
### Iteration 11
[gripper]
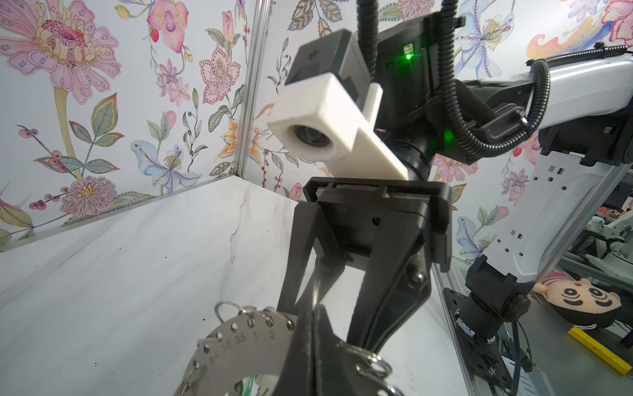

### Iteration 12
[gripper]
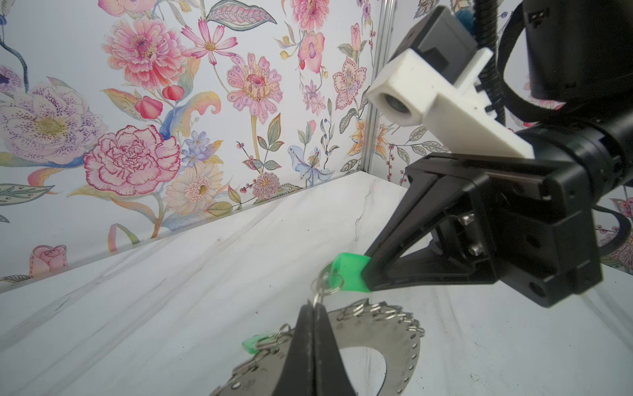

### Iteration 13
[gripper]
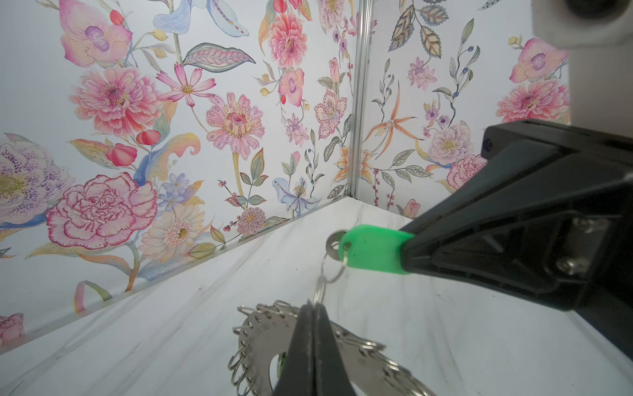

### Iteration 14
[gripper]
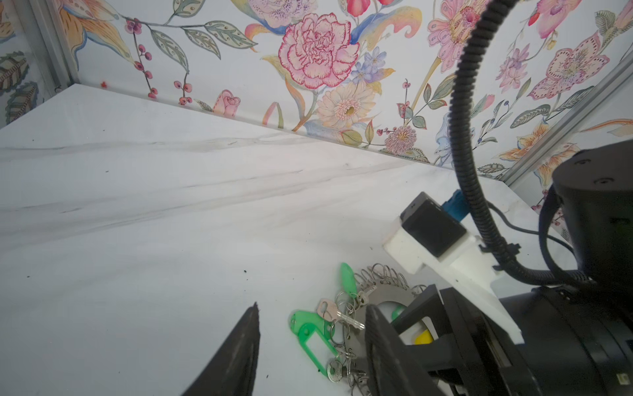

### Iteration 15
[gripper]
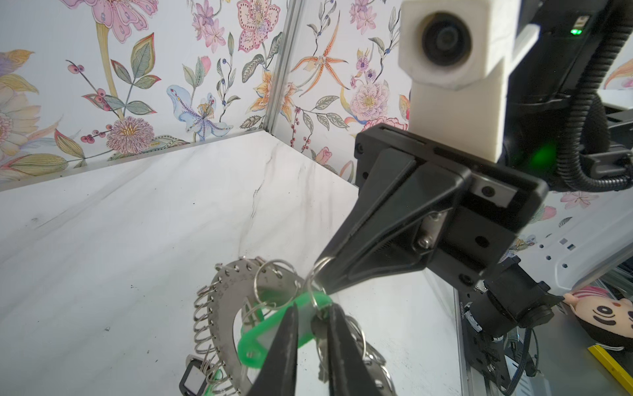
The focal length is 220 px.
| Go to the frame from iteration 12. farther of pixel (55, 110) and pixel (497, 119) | pixel (55, 110) |
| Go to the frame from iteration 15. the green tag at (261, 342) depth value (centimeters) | 11.3 |
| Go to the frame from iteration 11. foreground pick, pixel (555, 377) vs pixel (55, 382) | pixel (55, 382) |
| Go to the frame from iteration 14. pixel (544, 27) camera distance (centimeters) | 48.0 |
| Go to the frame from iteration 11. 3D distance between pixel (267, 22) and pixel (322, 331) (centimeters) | 88.1 |
